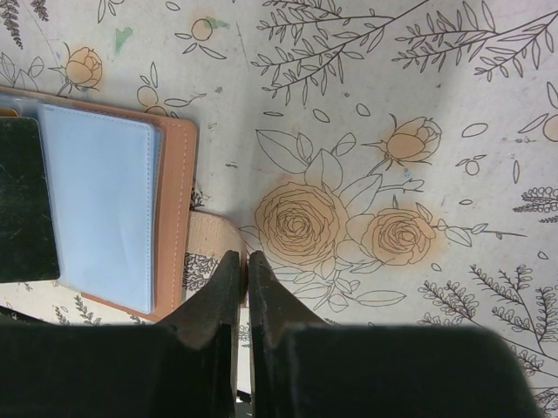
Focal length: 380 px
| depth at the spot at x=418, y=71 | 137 millimeters |
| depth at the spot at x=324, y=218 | 163 millimeters |
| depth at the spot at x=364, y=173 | 153 millimeters |
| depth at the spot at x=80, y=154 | 160 millimeters |
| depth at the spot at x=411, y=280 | 166 millimeters |
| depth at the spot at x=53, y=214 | 175 millimeters |
